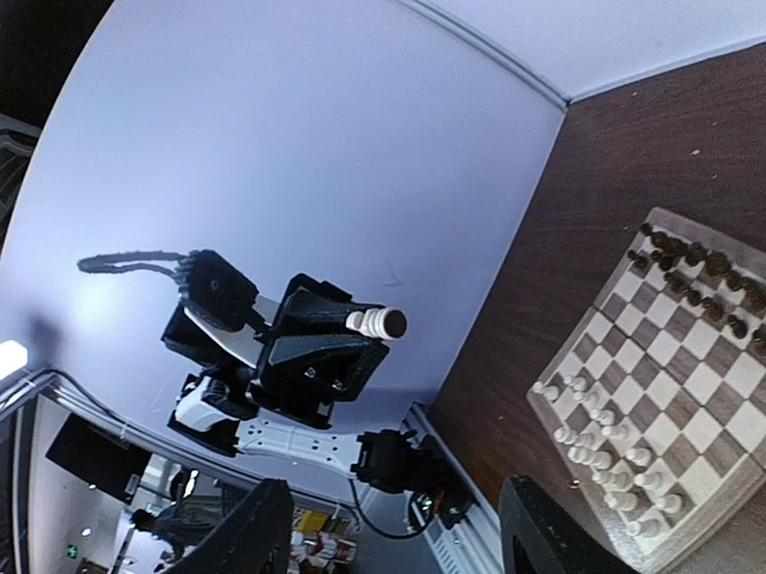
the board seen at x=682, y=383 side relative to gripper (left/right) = Right.
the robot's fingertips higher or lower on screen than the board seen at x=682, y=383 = Lower.
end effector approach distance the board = 17.0 centimeters.
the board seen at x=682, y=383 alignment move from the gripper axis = 26.2 centimeters to the right, 11.2 centimeters down.
